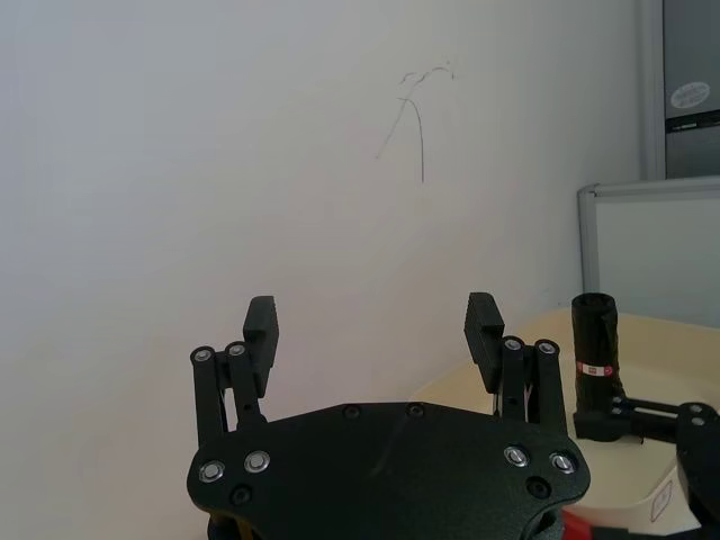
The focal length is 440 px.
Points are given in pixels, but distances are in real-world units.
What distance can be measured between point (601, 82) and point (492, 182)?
0.506 m

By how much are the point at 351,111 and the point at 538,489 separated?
0.492 m

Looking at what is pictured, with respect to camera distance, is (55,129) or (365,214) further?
(365,214)

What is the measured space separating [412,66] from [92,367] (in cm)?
50.8

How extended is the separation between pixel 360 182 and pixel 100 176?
0.286m

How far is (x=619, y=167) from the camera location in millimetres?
1104

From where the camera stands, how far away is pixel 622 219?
0.871 m

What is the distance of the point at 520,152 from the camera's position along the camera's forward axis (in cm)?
78.1

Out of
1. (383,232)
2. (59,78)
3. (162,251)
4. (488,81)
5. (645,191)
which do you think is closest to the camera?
(59,78)

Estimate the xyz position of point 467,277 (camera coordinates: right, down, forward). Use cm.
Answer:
(17.2, 1.1, 70.6)

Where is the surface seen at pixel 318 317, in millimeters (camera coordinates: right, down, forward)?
(-47, 56, 525)

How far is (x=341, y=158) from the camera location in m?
0.524

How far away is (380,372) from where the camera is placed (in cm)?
59.4

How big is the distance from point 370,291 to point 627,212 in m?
0.601

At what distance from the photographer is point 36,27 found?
1.061 feet

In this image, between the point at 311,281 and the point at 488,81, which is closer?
the point at 311,281

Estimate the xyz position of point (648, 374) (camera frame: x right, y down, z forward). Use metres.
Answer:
(0.401, 0.144, 0.609)

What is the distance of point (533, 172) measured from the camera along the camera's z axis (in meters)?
0.814

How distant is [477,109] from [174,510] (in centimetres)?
65.8

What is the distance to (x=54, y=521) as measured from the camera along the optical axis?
35.4 cm

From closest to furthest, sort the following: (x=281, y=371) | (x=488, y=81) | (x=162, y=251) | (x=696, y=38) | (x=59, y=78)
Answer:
1. (x=59, y=78)
2. (x=162, y=251)
3. (x=281, y=371)
4. (x=488, y=81)
5. (x=696, y=38)

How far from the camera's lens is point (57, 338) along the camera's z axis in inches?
13.86

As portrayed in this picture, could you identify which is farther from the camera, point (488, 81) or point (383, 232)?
point (488, 81)
